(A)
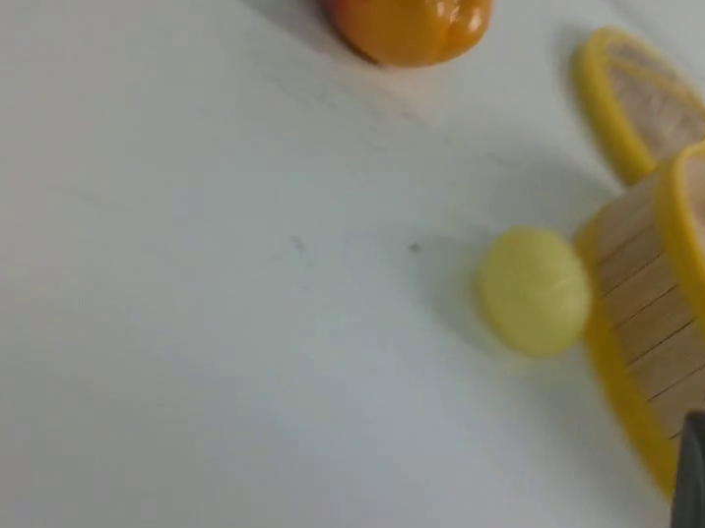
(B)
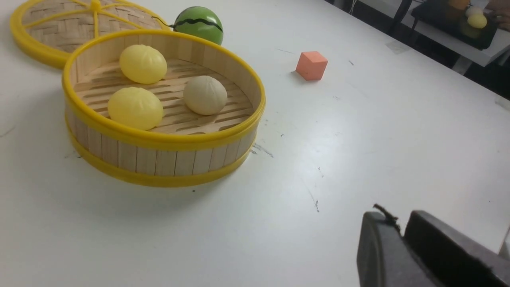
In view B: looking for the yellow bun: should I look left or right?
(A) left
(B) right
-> (A)
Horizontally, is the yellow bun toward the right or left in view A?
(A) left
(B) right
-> (B)
